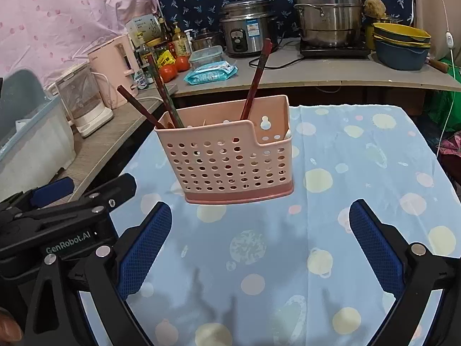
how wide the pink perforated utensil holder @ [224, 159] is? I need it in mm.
roughly 177 mm
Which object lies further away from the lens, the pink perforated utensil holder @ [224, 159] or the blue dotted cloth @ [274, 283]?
the pink perforated utensil holder
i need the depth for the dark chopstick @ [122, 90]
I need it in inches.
roughly 9.2 in
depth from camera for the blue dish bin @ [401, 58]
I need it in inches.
roughly 24.1 in
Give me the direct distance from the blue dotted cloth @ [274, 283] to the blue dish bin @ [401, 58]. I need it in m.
roughly 0.762 m
